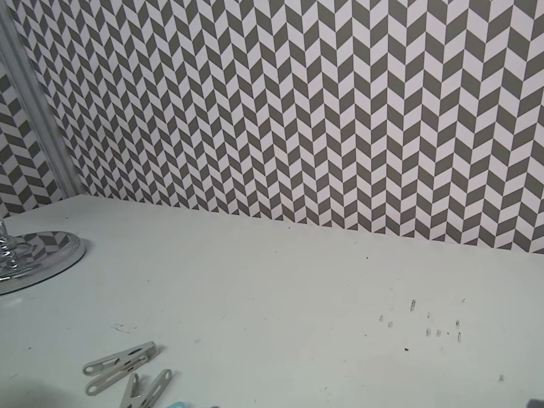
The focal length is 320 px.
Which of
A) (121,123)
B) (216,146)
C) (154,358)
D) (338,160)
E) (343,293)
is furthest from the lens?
(121,123)

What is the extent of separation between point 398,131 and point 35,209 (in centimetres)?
73.4

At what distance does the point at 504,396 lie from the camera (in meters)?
0.209

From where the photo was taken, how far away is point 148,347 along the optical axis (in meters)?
0.320

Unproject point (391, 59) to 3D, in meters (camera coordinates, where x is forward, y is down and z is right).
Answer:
(0.416, -0.182, 0.163)

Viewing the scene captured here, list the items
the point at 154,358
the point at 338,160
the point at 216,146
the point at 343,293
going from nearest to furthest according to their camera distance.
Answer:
the point at 154,358
the point at 343,293
the point at 338,160
the point at 216,146

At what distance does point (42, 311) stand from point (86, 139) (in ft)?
1.498

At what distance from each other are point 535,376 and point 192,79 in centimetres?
61.3

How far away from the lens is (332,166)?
507mm

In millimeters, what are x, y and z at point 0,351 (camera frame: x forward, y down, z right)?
(363, 136, -255)

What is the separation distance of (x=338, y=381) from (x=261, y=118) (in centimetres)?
40.7

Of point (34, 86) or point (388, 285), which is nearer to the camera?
point (388, 285)

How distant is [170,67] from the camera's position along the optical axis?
61.1 centimetres

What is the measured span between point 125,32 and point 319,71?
35.8 cm

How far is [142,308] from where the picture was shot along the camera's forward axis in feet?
1.287

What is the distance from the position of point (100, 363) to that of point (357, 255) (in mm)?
302

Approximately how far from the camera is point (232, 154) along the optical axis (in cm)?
60.4

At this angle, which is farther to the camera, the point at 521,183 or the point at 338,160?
the point at 338,160

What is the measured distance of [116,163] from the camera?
0.770m

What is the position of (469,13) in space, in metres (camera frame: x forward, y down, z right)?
(0.355, -0.215, 0.238)

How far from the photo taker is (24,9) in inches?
28.76

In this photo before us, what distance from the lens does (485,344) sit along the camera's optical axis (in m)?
0.256
